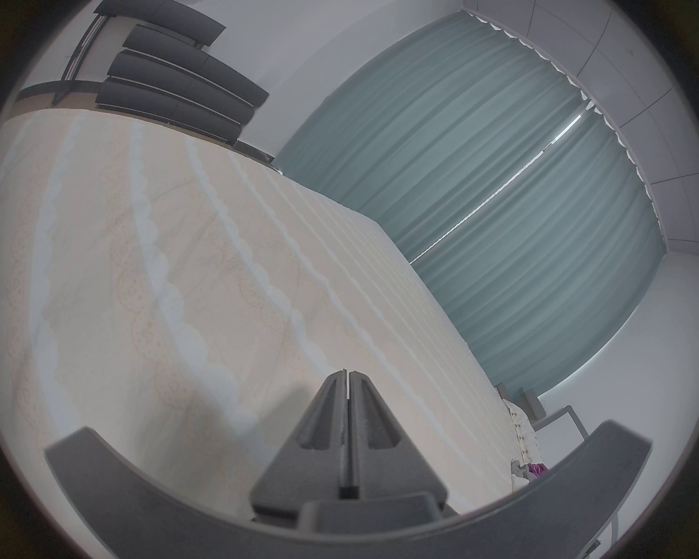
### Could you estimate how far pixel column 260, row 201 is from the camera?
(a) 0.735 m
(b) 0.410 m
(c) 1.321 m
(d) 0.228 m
d

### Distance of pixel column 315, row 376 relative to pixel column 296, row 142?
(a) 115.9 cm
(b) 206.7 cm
b

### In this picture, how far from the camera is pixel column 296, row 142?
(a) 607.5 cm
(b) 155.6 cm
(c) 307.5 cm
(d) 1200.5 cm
b

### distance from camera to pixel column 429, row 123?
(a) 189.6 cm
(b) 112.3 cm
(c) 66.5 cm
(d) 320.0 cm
b

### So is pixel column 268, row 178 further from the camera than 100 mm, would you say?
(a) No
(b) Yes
b

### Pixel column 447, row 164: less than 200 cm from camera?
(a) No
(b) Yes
b

